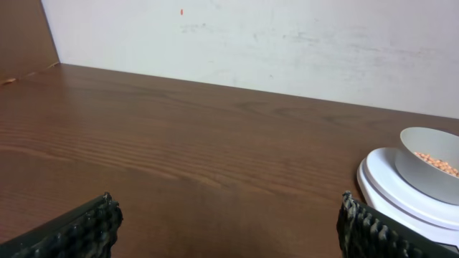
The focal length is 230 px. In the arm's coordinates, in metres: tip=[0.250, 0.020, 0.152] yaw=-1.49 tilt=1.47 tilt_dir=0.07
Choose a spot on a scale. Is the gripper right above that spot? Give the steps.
Scale: pixel (426, 214)
Where the gripper would land: below the image
Offset right in the image ~ 0.245 m
Offset up in the image ~ 0.117 m
Image right, in the arm's axes = (cos(yaw), sin(yaw)) = (cos(-1.49), sin(-1.49)) = (0.081, -0.997)
Image up, in the arm's axes = (-sin(yaw), cos(yaw)) = (0.997, 0.081)
Move = offset right * image right + offset up * image up = 0.245 * (0.081, -0.997) + 0.117 * (0.997, 0.081) = (0.136, -0.235) m
Goal = tip + move = (0.250, 0.020) + (0.136, -0.235) = (0.386, -0.215) m
Distance to move = sqrt(0.136**2 + (-0.235)**2) = 0.272 m
Lined up (within 0.02 m)? 0.272 >= 0.02, so no
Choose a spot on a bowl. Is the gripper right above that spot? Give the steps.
Bowl: pixel (427, 140)
Where the gripper would land: below the image
Offset right in the image ~ 0.304 m
Offset up in the image ~ 0.221 m
Image right, in the arm's axes = (cos(yaw), sin(yaw)) = (cos(-1.49), sin(-1.49)) = (0.081, -0.997)
Image up, in the arm's axes = (-sin(yaw), cos(yaw)) = (0.997, 0.081)
Move = offset right * image right + offset up * image up = 0.304 * (0.081, -0.997) + 0.221 * (0.997, 0.081) = (0.245, -0.285) m
Goal = tip + move = (0.250, 0.020) + (0.245, -0.285) = (0.495, -0.265) m
Distance to move = sqrt(0.245**2 + (-0.285)**2) = 0.376 m
Lined up (within 0.02 m)? 0.376 >= 0.02, so no
